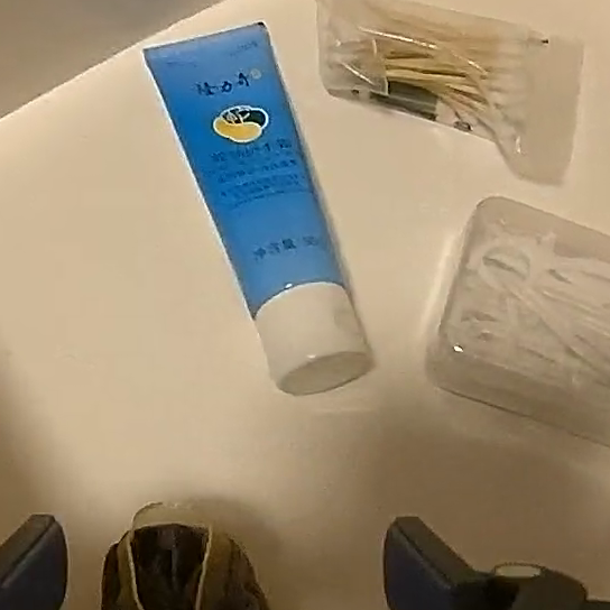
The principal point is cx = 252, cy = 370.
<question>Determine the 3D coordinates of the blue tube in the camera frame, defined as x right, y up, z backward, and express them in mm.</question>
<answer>[8, 39, -250]</answer>
